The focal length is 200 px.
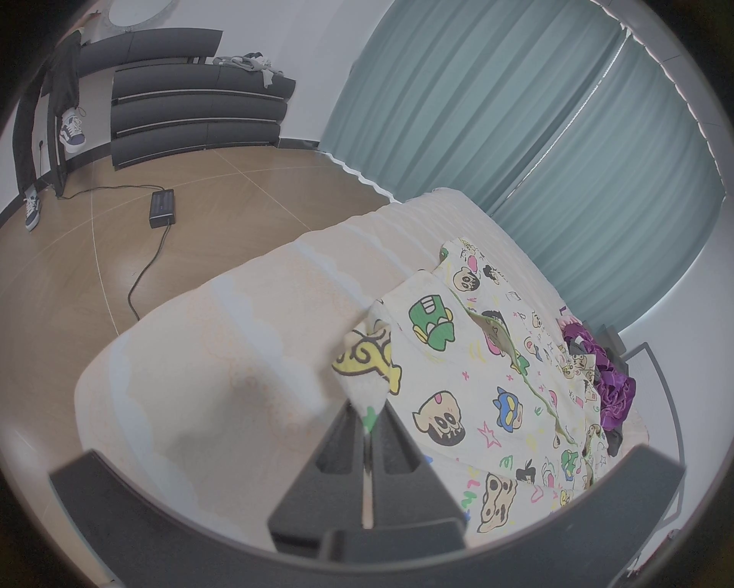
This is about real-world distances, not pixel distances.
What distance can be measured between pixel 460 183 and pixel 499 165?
1.039ft

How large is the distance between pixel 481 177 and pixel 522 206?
1.179 ft

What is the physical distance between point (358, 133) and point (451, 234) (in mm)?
1676

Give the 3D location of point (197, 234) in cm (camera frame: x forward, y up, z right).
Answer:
(56.3, 21.3, -60.8)

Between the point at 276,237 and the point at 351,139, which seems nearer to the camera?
the point at 276,237

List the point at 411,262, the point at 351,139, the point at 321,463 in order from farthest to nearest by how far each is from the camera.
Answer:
1. the point at 351,139
2. the point at 411,262
3. the point at 321,463

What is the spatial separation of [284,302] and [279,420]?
2.76 inches

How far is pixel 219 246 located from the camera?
1.928 feet

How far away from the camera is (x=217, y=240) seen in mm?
595

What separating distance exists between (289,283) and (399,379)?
9.6cm

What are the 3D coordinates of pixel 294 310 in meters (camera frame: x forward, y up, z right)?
(0.119, -0.010, -0.045)

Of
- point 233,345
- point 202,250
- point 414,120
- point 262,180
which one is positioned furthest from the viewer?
point 414,120

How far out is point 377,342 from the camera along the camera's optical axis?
104 millimetres

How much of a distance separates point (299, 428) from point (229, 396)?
35mm

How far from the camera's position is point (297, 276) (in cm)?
14.0

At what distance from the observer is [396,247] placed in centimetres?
22.8

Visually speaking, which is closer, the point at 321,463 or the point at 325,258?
the point at 321,463

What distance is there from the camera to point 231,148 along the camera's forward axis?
1.012 metres

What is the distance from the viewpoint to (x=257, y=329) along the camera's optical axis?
0.330ft

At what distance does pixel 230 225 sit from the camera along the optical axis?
66.5cm

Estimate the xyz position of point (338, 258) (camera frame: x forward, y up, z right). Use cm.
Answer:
(17.2, 3.2, -2.5)

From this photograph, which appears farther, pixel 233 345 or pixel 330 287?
pixel 330 287

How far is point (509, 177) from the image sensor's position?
108.8cm
